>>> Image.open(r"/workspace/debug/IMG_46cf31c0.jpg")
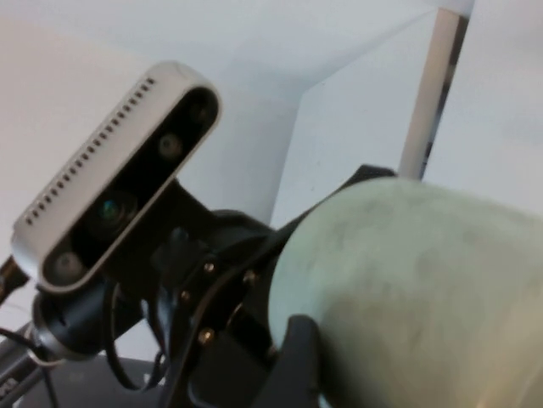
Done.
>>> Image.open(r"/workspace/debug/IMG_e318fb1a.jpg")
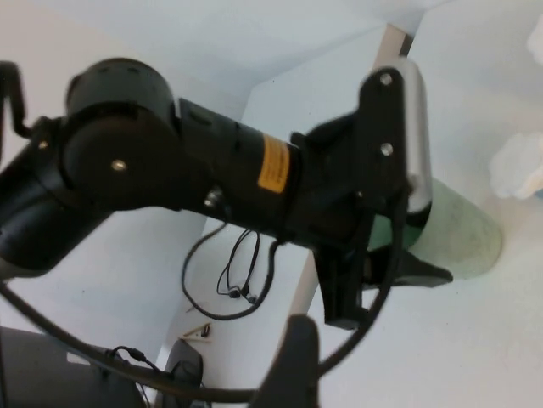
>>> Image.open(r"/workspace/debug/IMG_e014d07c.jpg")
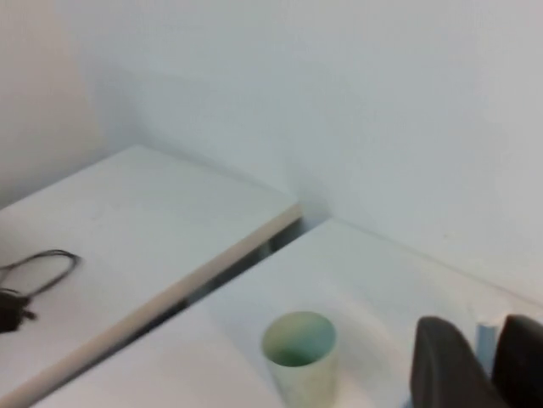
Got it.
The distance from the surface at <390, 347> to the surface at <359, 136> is 11.4 inches.
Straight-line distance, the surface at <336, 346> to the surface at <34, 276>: 24.9 inches.
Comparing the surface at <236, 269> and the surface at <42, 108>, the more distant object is the surface at <42, 108>.
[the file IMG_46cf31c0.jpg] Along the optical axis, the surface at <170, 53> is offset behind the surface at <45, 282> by 39.3 inches.
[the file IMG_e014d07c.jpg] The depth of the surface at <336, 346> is 19.4 inches.
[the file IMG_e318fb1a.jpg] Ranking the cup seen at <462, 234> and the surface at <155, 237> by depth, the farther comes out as the surface at <155, 237>.
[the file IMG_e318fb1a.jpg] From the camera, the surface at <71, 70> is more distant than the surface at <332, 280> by 36.0 inches.
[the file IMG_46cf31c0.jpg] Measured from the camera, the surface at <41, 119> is 47.9 inches away.
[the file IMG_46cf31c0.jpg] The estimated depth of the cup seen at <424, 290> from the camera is 3.8 inches.
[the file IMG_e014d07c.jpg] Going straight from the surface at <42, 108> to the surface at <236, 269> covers 30.2 inches.
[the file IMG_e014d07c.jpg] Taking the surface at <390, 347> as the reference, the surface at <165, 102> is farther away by 22.0 inches.
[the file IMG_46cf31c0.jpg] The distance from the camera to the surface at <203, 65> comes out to 48.8 inches.
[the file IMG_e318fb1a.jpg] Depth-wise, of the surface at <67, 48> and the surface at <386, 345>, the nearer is the surface at <386, 345>.
